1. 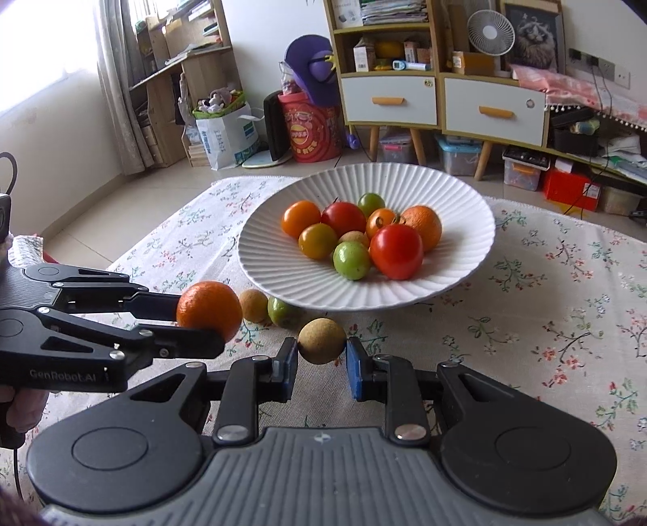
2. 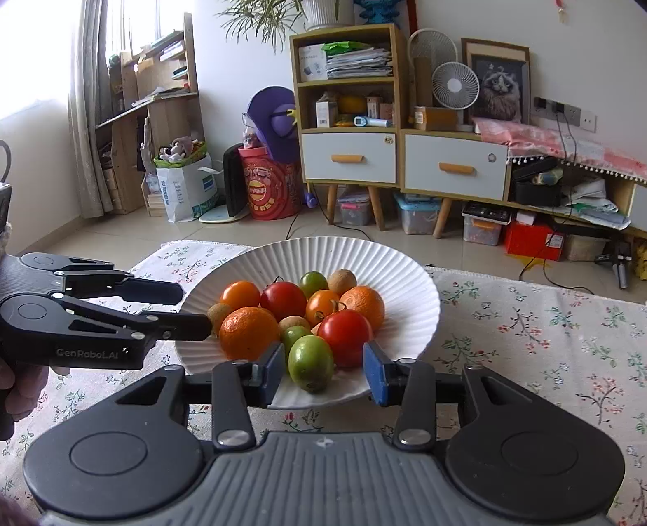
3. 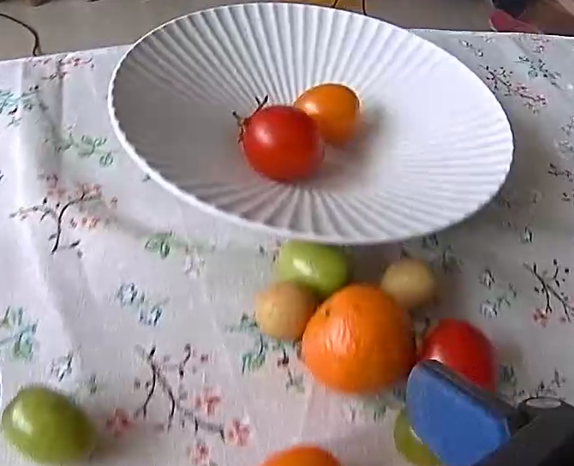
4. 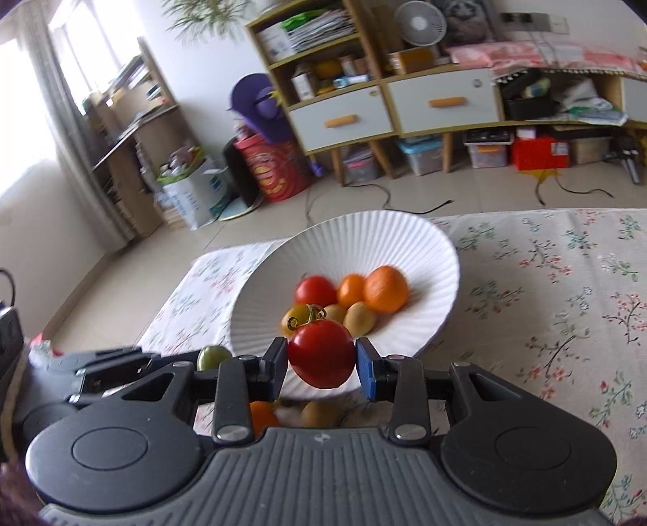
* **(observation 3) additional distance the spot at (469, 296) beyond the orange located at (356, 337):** 6.2cm
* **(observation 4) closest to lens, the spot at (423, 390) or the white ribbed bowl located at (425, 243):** the spot at (423, 390)
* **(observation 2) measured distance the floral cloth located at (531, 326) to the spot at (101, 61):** 261.7cm
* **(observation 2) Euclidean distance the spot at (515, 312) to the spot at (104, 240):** 185.8cm
